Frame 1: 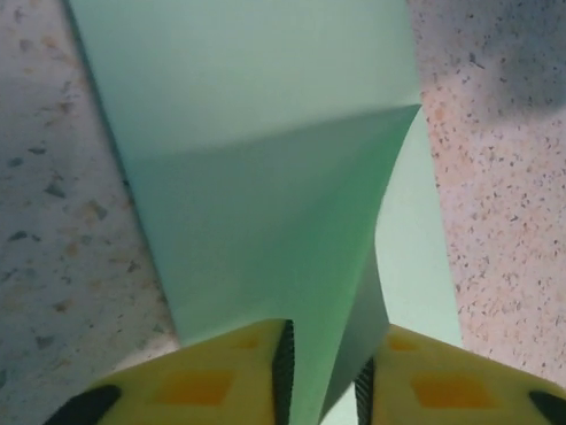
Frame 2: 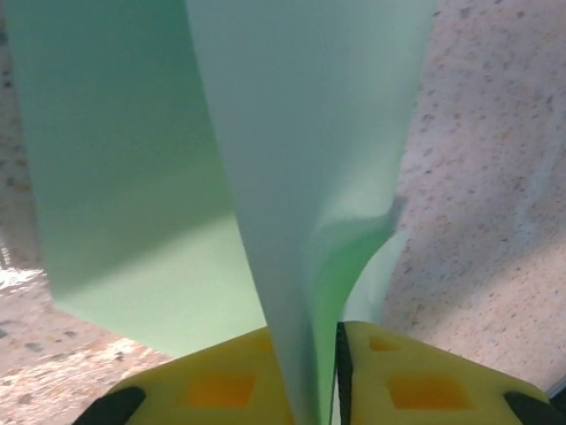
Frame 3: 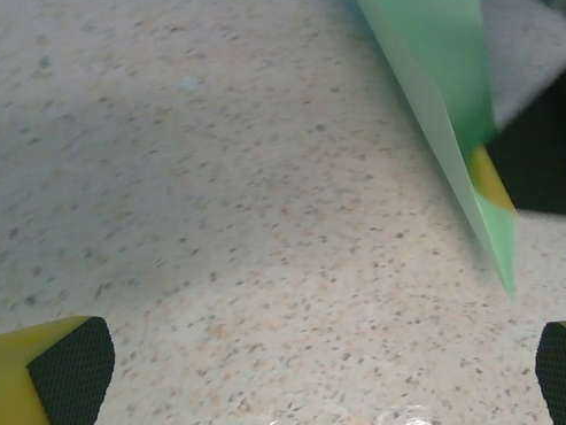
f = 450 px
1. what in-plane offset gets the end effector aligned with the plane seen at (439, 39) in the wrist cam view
62 mm to the right, then 28 mm up
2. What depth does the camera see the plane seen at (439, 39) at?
245 mm
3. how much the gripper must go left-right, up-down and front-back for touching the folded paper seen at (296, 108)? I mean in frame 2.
7 mm to the left, then 38 mm up, then 37 mm forward
